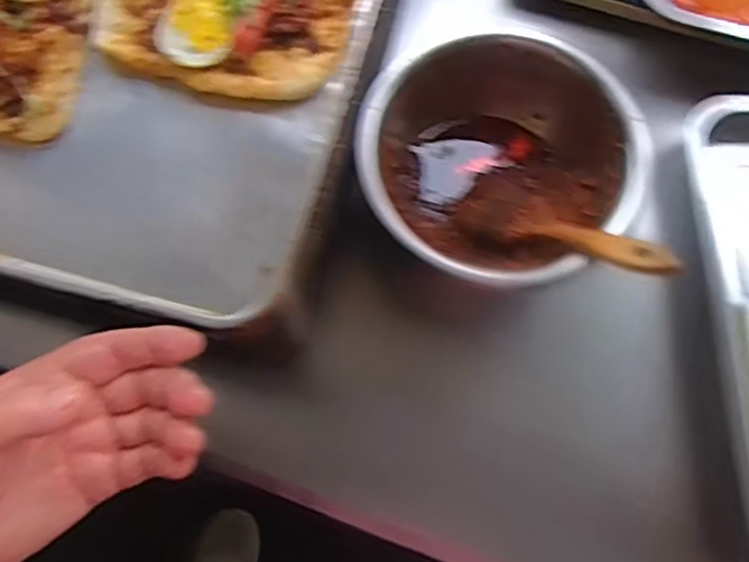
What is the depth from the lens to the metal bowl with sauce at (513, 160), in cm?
53.4
